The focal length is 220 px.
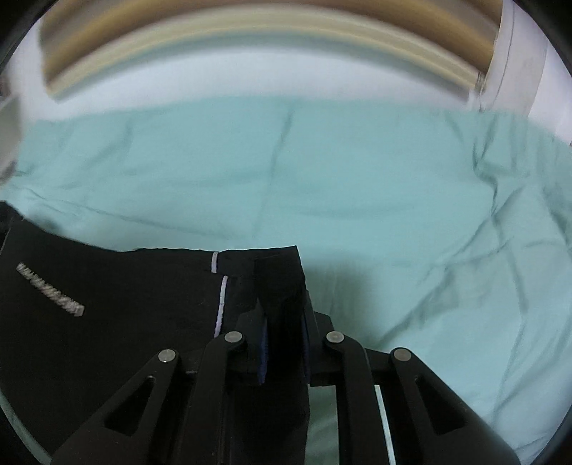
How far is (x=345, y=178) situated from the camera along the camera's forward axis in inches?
11.38

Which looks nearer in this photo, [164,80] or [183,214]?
[183,214]

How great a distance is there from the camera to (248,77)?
42.4 cm

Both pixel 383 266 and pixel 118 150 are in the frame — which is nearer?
pixel 383 266

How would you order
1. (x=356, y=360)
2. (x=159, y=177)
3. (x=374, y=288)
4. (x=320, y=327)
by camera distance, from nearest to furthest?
(x=356, y=360) → (x=320, y=327) → (x=374, y=288) → (x=159, y=177)

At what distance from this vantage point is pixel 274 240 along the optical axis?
0.884 feet

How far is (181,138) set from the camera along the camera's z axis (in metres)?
0.349

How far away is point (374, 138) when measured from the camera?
1.020 feet

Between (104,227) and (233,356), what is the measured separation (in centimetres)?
35.1

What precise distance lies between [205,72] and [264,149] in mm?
336

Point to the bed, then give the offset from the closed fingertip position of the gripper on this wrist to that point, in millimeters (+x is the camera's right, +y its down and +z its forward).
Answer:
(393,197), offset (144, -95, 142)

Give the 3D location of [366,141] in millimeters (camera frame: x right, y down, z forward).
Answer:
(127, -156, 309)

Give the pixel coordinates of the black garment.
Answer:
(107, 293)

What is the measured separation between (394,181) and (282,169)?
161 mm

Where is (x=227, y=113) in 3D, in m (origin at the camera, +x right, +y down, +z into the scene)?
(-0.111, -0.238, 0.357)

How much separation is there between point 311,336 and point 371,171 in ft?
0.895

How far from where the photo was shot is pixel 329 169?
0.974ft

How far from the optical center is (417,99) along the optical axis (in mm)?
407

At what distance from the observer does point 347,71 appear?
0.397 metres
